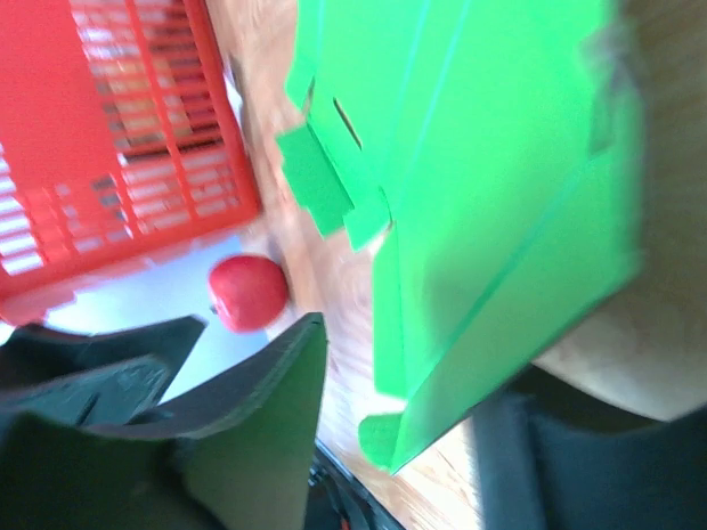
After flipping this image so left swaps with right, is the box located at (486, 171) on the right or left? Answer: left
Would you agree or disagree that, from the camera's view, the red apple is not on the gripper's left? Answer: disagree
